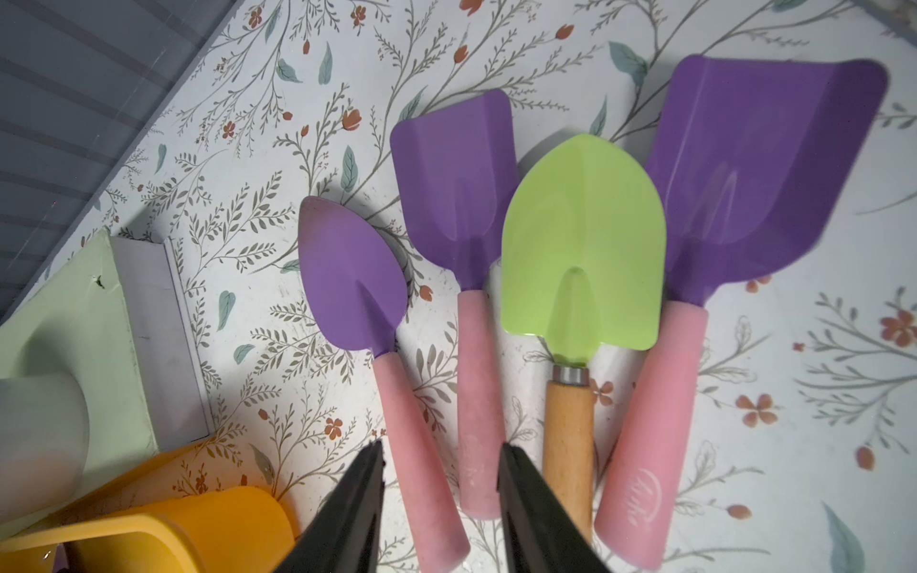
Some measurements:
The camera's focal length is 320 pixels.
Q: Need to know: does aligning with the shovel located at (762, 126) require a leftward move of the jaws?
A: no
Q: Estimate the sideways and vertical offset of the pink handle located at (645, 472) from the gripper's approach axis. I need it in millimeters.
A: right by 81 mm, down by 36 mm
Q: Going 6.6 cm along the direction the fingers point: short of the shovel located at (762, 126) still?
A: yes
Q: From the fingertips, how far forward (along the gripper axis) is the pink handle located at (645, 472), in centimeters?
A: 2.3 cm
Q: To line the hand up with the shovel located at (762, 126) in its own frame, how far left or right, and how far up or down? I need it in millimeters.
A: right by 135 mm, up by 82 mm
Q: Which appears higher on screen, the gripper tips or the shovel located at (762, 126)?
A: the shovel located at (762, 126)
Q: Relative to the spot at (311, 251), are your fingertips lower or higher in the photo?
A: lower
